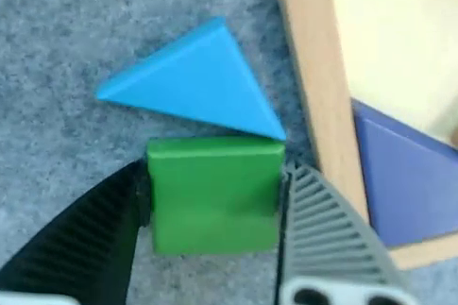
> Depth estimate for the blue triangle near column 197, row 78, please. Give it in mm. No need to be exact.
97
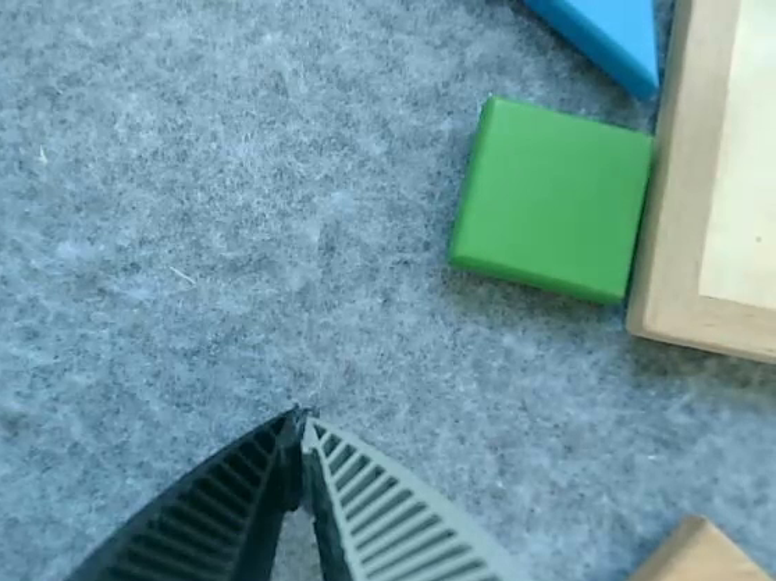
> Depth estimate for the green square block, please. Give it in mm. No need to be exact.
126
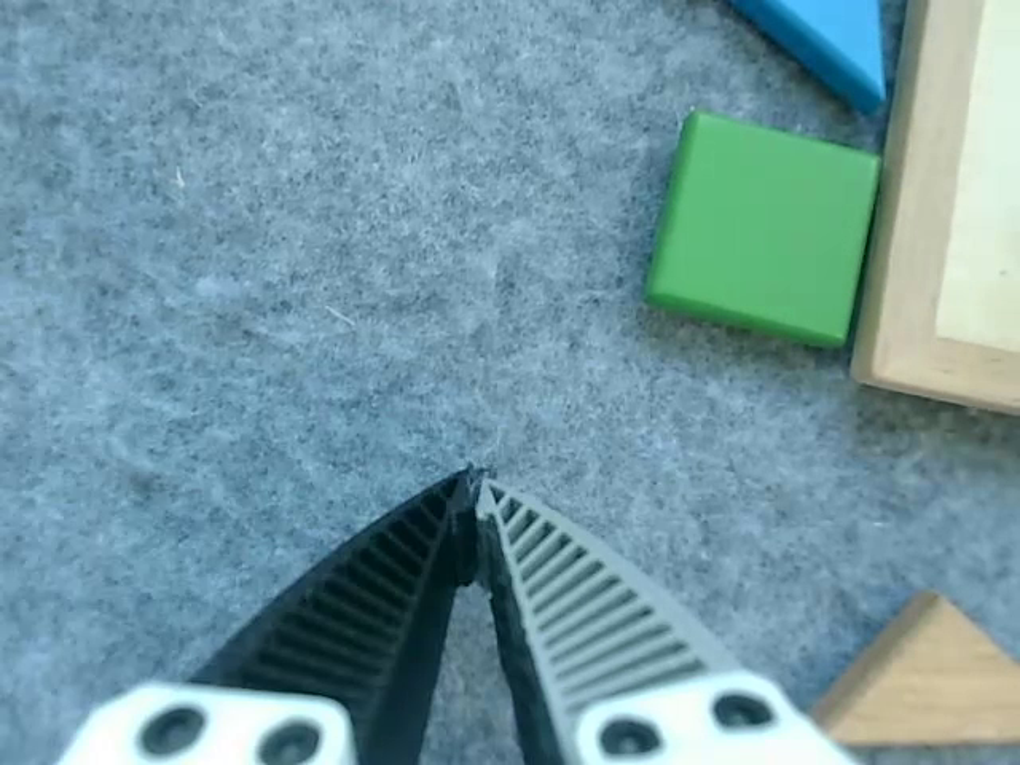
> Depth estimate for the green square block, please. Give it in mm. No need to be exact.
126
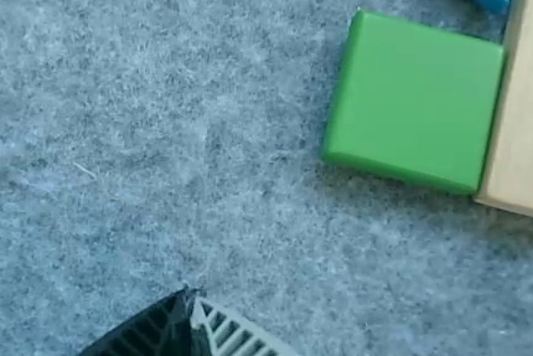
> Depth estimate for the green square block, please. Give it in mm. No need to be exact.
126
